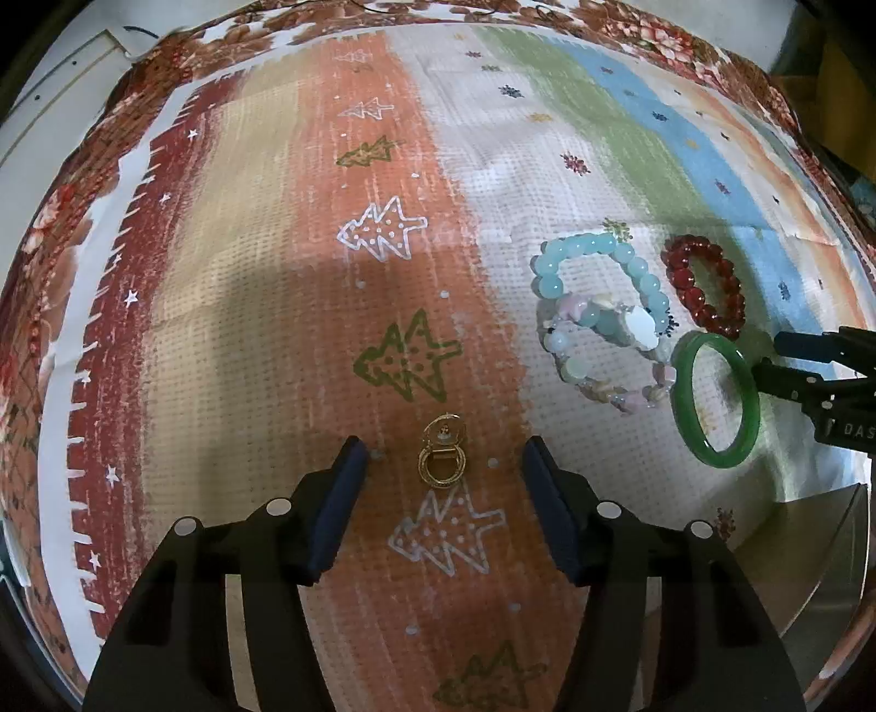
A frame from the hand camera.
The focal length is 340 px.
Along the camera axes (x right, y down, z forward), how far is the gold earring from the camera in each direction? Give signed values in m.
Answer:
(0.000, 0.035, 0.121)
